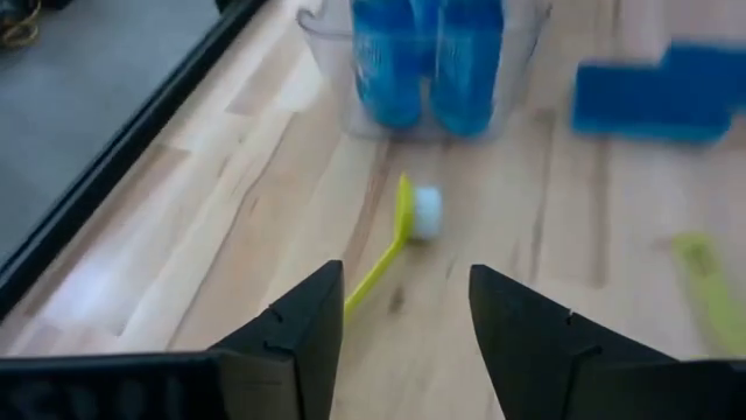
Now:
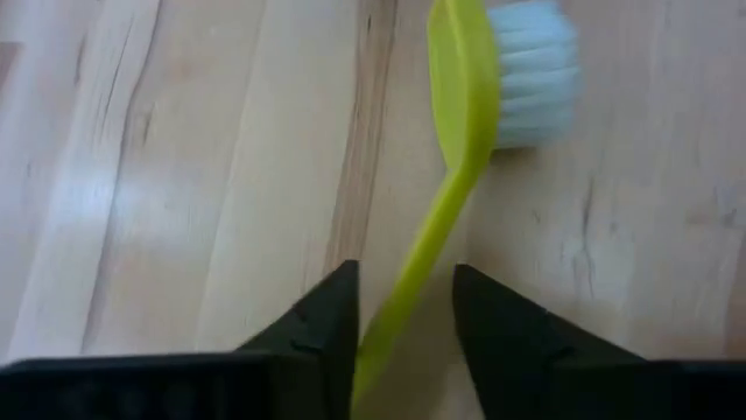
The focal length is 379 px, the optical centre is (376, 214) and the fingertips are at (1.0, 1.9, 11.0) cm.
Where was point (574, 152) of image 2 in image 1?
[445, 249]
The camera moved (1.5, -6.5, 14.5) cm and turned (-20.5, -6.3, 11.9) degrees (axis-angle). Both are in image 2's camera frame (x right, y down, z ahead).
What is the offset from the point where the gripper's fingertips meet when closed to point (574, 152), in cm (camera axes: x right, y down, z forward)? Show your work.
In image 1: (445, 249)
Lens distortion: small
Without the rotation = (445, 249) rotated by (20.5, 6.3, -11.9) degrees = (484, 90)
Shift in x = 484 - 574 = -90 px
Pixels from centre = 484 - 376 = 108 px
Depth = (focal length * move right - pixels from centre * move ahead) / shift = (379 * 1.5 - 108 * 14.5) / (-90) = (568.5 - 1566) / (-90) = -997.5 / (-90) = 11.1 cm
Right of the camera = (x - centre x) * depth / focal length = (574 - 376) * 11.1 / 379 = 5.8 cm
Down from the camera = (y - centre y) * depth / focal length = (152 - 214) * 11.1 / 379 = -1.8 cm
Offset = (right, down, depth) - fingertips = (5.8, -1.8, 11.1) - (1.0, 1.9, 11.0) = (4.8, -3.7, 0.1) cm
If I closed now, would that point be between the fingertips? no
